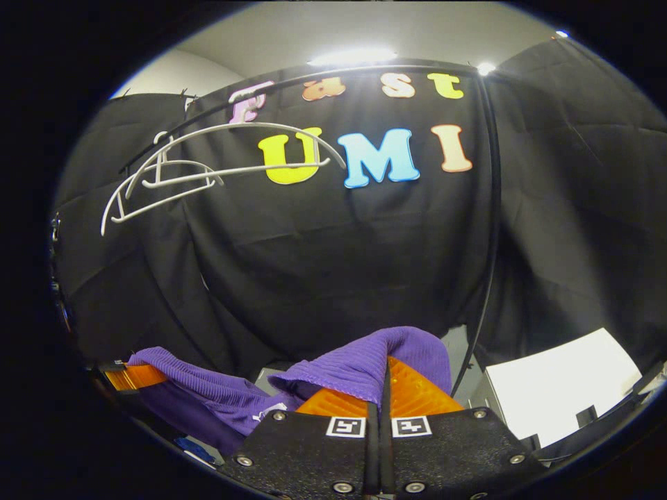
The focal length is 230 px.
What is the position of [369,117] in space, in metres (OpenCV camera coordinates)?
(0.138, -0.748, 0.915)

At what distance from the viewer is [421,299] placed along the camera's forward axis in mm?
1051

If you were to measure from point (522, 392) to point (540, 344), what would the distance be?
0.53 m

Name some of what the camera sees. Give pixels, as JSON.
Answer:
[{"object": "white hamper", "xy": [561, 385]}]

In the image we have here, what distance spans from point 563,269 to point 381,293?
84.4cm

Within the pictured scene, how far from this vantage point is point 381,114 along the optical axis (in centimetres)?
89.9

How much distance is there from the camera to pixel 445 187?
0.94m

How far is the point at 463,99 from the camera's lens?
0.81 metres

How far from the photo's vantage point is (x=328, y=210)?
102.8cm

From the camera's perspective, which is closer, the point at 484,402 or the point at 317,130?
the point at 484,402

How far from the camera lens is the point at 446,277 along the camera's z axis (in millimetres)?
1050

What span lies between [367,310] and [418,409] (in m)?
1.04

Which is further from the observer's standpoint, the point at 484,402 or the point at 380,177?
the point at 380,177

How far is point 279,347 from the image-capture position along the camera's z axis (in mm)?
1176

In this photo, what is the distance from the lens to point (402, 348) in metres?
0.14

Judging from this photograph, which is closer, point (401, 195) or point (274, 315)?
point (401, 195)

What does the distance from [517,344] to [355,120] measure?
5.003 ft

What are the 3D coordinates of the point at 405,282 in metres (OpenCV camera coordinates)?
(0.350, 0.185, 1.038)
